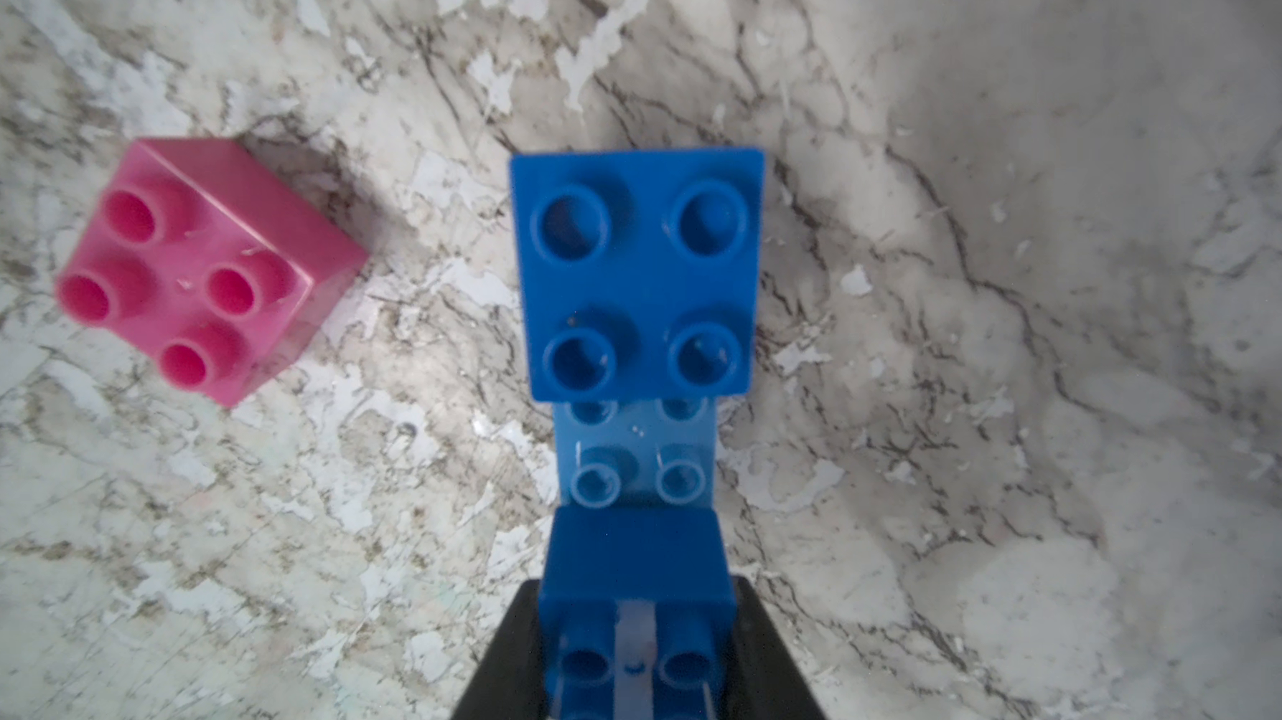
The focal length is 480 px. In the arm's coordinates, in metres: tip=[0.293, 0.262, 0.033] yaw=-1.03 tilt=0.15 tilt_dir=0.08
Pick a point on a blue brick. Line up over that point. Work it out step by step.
Blue brick: at (634, 602)
Going straight down, the gripper lands at: (624, 611)
Offset right in the picture ≈ 0.001 m
Offset up in the picture ≈ 0.019 m
Picture right, in the arm's axes = (cos(yaw), sin(yaw)) = (cos(-1.03), sin(-1.03)) = (0.515, -0.857)
Picture up, in the arm's axes = (-sin(yaw), cos(yaw)) = (0.857, 0.515)
Move = offset right × picture right + offset up × picture up = 0.001 × (0.515, -0.857) + 0.019 × (0.857, 0.515) = (0.017, 0.009) m
Target = tip + move = (0.293, 0.262) + (0.017, 0.009) = (0.310, 0.271) m
Length of the move = √(0.017² + 0.009²) = 0.019 m
Already lined up (within 0.02 m)? 0.019 < 0.02, so yes
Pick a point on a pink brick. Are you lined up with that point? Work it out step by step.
Pink brick: at (194, 286)
Going straight down, the gripper lands at: (624, 611)
Offset right in the picture ≈ -0.072 m
Offset up in the picture ≈ 0.059 m
Picture right, in the arm's axes = (cos(yaw), sin(yaw)) = (cos(-1.03), sin(-1.03)) = (0.515, -0.857)
Picture up, in the arm's axes = (-sin(yaw), cos(yaw)) = (0.857, 0.515)
Move = offset right × picture right + offset up × picture up = -0.072 × (0.515, -0.857) + 0.059 × (0.857, 0.515) = (0.013, 0.092) m
Target = tip + move = (0.293, 0.262) + (0.013, 0.092) = (0.306, 0.354) m
Length of the move = √(0.013² + 0.092²) = 0.093 m
Lined up (within 0.02 m)? 0.093 ≥ 0.02, so no
